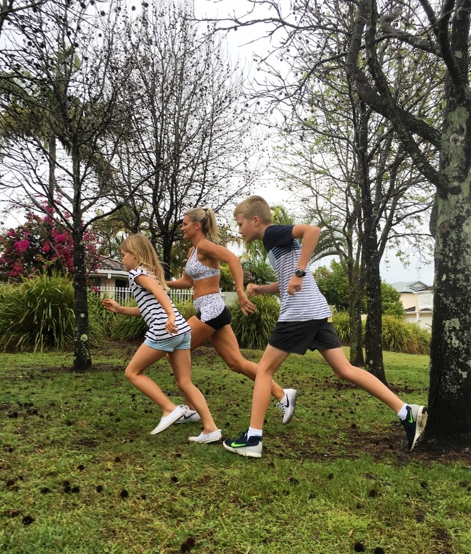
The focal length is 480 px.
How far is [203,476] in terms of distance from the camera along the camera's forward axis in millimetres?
3189

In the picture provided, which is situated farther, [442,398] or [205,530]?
[442,398]

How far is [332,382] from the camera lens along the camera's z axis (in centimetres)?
841

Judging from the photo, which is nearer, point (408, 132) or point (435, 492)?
point (435, 492)

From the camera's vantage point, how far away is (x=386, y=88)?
14.4ft

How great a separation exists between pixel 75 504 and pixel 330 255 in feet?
56.4

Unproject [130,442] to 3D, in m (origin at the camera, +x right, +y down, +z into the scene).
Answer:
(-0.86, 1.36, 3.94)

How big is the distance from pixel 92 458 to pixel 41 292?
8.14m

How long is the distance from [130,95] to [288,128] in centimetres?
326

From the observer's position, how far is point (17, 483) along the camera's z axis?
298 cm

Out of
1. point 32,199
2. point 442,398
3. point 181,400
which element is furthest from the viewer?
point 32,199

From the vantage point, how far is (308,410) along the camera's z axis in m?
5.63

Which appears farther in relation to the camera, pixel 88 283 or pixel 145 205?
pixel 88 283

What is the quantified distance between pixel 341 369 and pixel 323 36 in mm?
5501

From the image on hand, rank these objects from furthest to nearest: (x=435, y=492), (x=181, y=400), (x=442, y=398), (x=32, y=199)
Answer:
(x=32, y=199), (x=181, y=400), (x=442, y=398), (x=435, y=492)

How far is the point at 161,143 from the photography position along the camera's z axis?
36.3ft

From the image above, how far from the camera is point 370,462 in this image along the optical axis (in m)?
3.62

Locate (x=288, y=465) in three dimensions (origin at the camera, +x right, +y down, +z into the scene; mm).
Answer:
(384, 1363, 3471)

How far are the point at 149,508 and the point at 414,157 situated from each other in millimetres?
3497

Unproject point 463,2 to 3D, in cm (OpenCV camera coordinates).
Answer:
(182, -220, 384)

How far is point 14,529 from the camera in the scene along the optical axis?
2447mm

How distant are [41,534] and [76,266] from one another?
5.38 metres

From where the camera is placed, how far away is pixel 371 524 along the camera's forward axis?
104 inches
